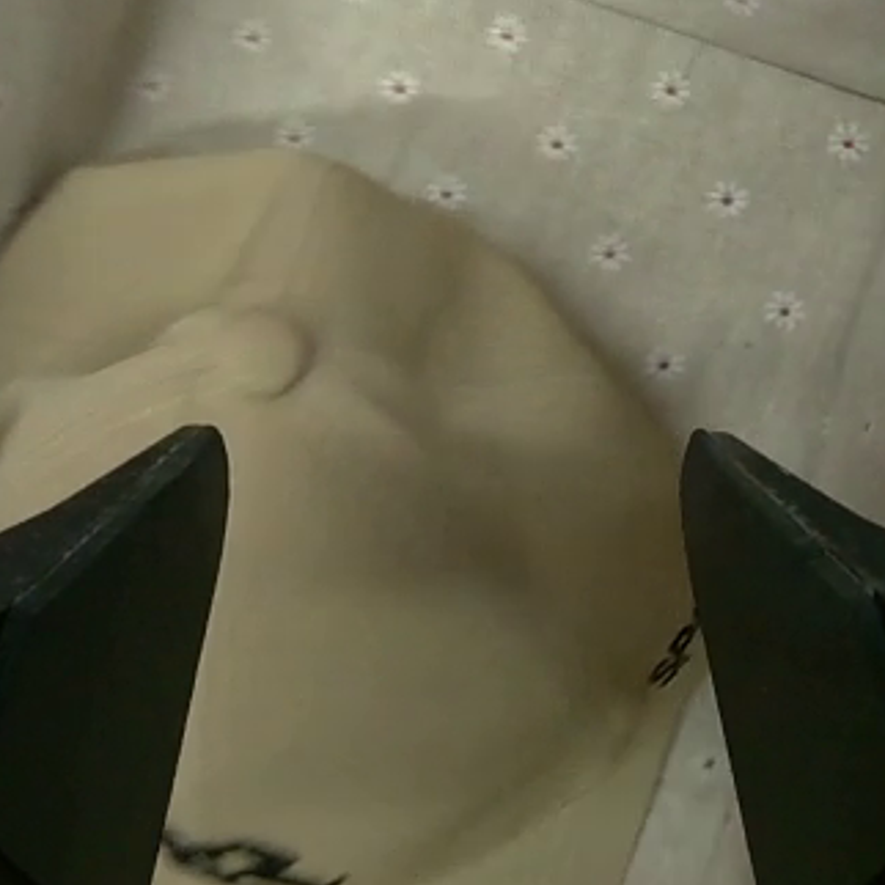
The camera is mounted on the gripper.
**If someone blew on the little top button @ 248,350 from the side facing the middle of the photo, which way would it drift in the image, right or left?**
left

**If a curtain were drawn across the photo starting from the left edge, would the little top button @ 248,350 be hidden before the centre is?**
yes

